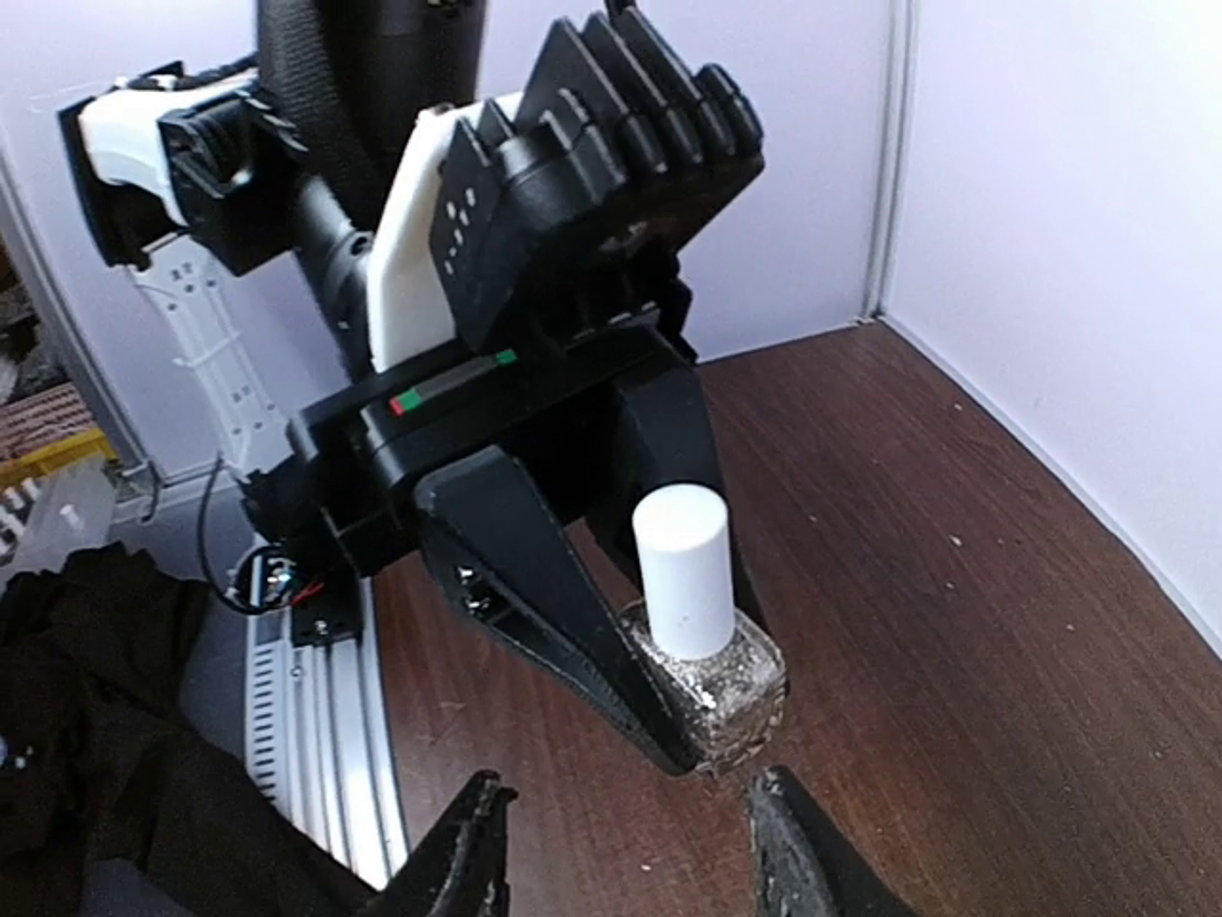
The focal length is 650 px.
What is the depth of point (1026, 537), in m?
0.545
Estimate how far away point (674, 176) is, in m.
0.065
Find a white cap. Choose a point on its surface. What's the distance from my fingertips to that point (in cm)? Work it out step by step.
Where the fingertips would meet: pixel (630, 801), depth ≈ 9.2 cm
White cap: pixel (680, 524), depth ≈ 10.4 cm
Forward = object depth − fingertip depth = 10.4 − 9.2 = 1.2 cm
Right of the fingertips ≈ 0.8 cm
Down from the fingertips ≈ -4.3 cm
Distance = √(forward² + right² + down²) = √(1.2² + 0.8² + (-4.3)²) = 4.5 cm
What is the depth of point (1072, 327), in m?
0.562
